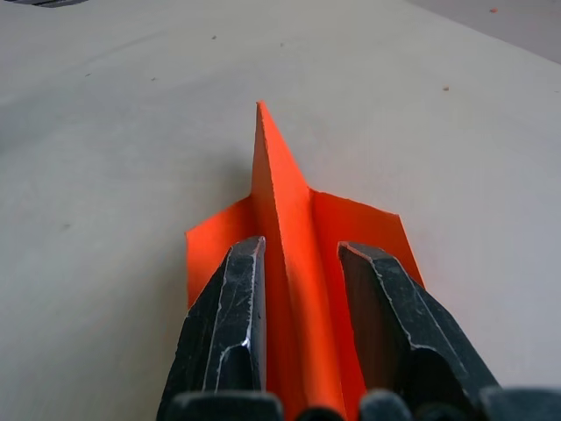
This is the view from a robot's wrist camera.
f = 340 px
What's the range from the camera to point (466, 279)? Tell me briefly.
The camera sees point (466, 279) at a depth of 14.0 centimetres.
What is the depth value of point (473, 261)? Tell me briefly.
The depth of point (473, 261) is 14.4 centimetres.
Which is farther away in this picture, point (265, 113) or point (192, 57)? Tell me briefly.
Depth comparison of point (265, 113) and point (192, 57): the farther is point (192, 57).
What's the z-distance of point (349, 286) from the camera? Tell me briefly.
The distance from the camera to point (349, 286) is 9.5 centimetres.
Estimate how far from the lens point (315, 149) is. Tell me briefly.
Point (315, 149) is at a depth of 19.2 centimetres.
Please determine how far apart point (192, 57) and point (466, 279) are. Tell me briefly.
As the crow flies, point (192, 57) to point (466, 279) is 24.2 centimetres.
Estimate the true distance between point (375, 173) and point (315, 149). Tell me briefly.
Point (375, 173) and point (315, 149) sit about 3.6 centimetres from each other.
